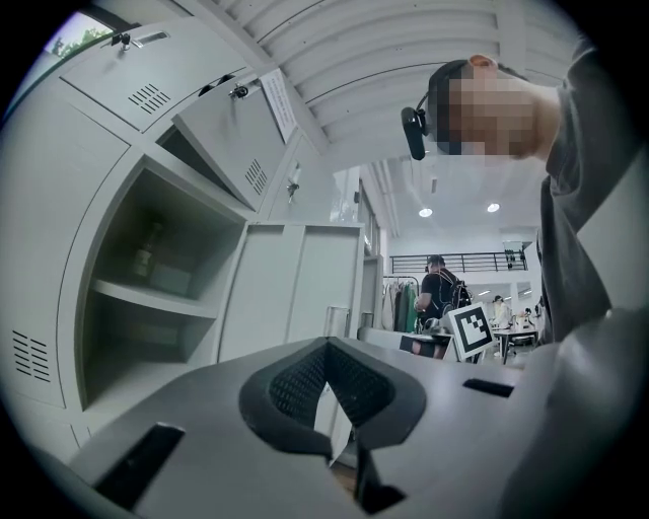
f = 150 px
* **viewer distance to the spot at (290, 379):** 66 millimetres.
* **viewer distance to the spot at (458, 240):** 4590 millimetres.
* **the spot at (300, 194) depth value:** 495 millimetres.
